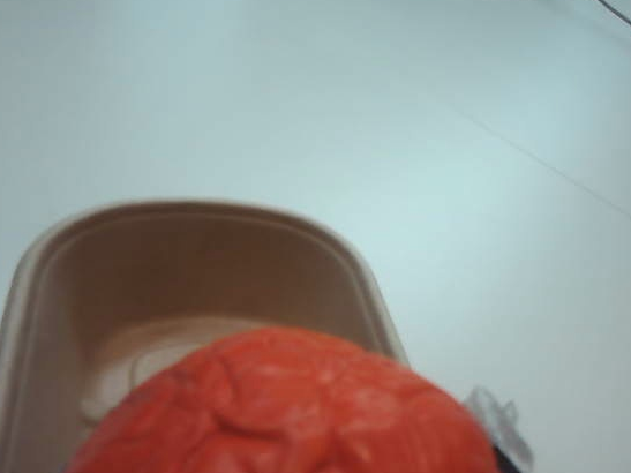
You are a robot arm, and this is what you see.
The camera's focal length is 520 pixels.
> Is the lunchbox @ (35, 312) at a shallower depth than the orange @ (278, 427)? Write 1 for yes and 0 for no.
0
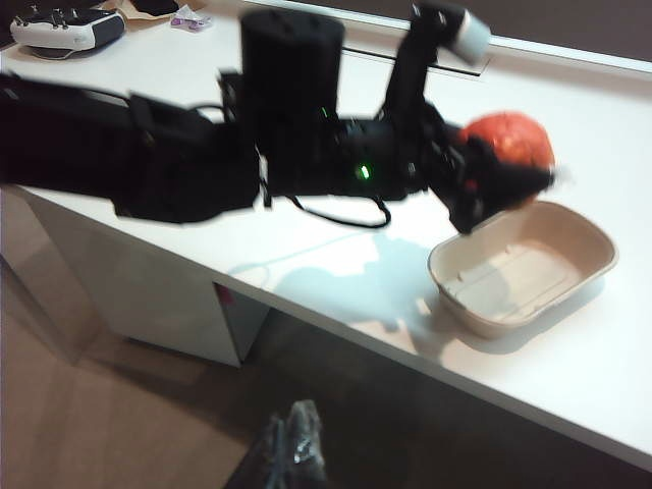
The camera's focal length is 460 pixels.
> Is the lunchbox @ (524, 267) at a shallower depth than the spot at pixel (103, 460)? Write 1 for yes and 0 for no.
1
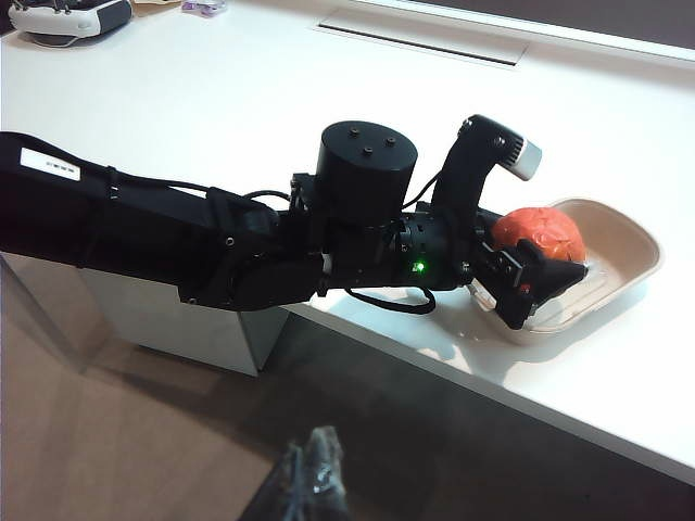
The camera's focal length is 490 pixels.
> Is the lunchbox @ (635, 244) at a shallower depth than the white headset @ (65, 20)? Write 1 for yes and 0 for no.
1
